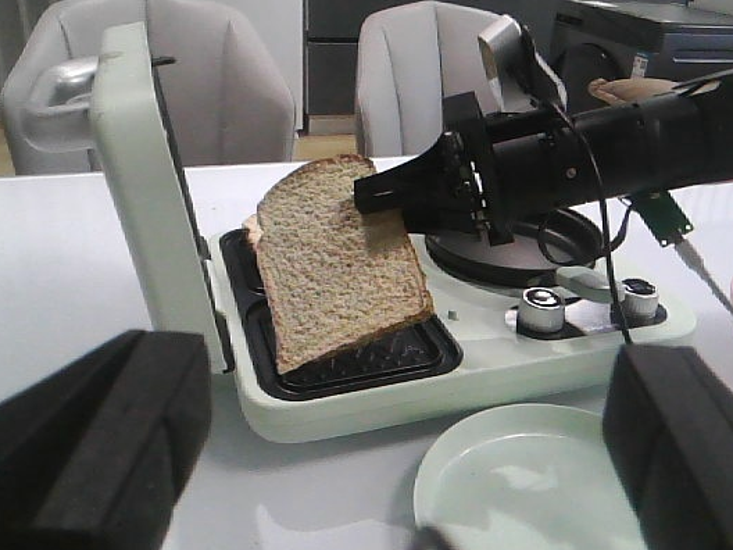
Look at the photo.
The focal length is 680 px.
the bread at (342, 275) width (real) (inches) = 4
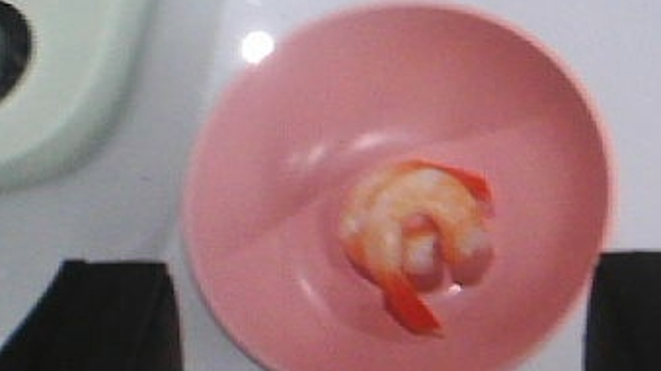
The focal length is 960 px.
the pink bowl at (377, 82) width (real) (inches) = 5
